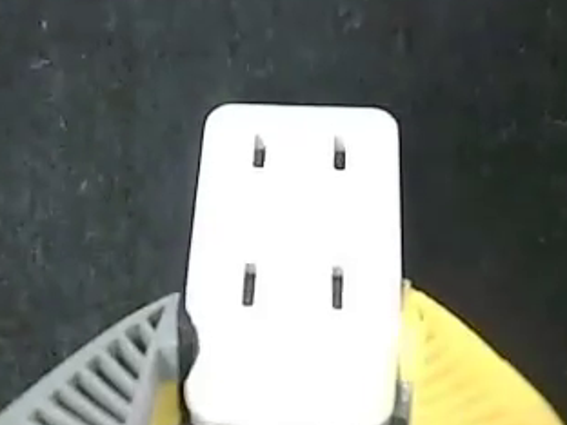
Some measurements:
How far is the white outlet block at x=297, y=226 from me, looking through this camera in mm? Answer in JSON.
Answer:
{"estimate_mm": 136}
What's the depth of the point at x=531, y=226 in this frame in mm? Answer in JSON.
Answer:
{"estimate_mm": 206}
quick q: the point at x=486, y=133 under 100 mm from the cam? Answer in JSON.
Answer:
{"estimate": false}
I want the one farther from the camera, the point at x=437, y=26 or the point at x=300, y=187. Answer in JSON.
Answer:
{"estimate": "point at x=437, y=26"}
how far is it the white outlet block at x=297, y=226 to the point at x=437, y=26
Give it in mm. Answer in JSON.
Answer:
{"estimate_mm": 92}
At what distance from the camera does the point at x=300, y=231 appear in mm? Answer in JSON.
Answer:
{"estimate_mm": 135}
